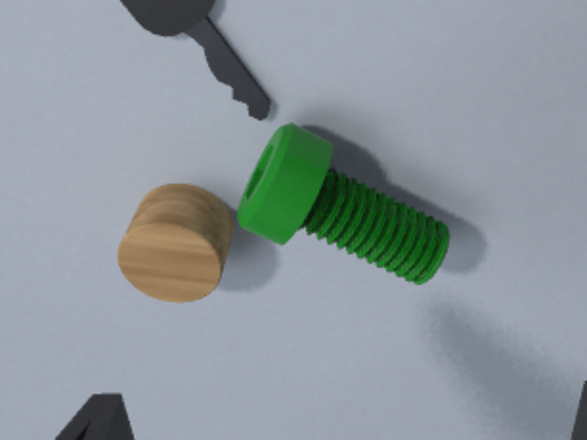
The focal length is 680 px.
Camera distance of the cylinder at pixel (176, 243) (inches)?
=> It's about 7.6 inches away.
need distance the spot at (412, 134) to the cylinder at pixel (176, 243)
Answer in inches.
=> It's about 2.8 inches.
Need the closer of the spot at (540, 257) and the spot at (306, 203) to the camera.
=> That's the spot at (306, 203).
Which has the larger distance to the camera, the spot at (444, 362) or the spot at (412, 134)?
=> The spot at (444, 362) is the more distant one.
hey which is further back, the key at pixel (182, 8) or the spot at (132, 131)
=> Probably the spot at (132, 131).
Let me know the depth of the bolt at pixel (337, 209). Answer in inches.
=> The depth is 7.0 inches.
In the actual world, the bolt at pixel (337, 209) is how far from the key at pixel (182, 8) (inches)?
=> Close to 2.5 inches.
